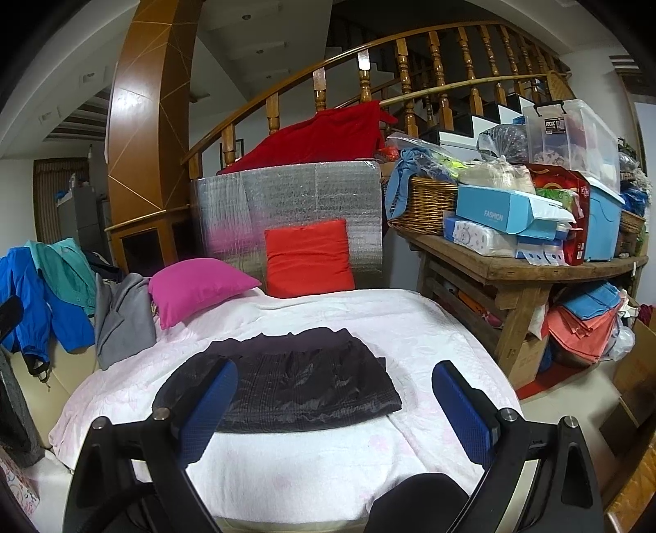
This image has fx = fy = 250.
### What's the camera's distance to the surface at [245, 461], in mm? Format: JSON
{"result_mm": 353}

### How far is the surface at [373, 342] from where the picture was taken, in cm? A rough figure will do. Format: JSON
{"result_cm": 69}

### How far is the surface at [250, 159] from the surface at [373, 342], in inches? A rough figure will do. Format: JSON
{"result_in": 40}

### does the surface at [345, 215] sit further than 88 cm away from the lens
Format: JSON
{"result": true}

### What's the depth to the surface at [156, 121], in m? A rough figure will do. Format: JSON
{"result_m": 0.77}

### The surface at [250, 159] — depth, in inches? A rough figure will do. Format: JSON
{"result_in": 43}

